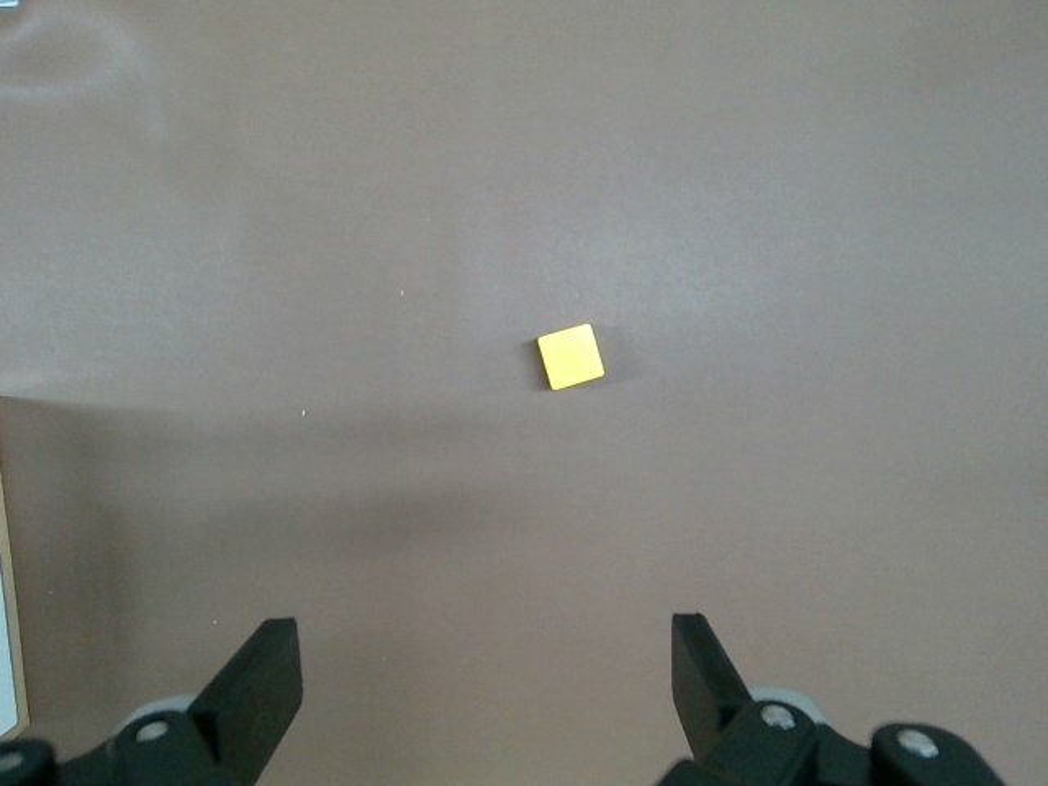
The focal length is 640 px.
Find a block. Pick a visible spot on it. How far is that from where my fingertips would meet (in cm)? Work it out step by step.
Where the fingertips would meet: pixel (486, 626), depth ≈ 16.4 cm
Block: pixel (570, 357), depth ≈ 58.4 cm
Ahead = object depth − fingertip depth = 58.4 − 16.4 = 42.0 cm
Right of the fingertips ≈ 5.0 cm
Down from the fingertips ≈ -9.4 cm
Straight-line distance = √(ahead² + right² + down²) = √(42.0² + 5.0² + (-9.4)²) = 43.3 cm
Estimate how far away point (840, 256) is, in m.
0.60
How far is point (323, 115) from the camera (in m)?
0.60
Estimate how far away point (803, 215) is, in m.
0.60
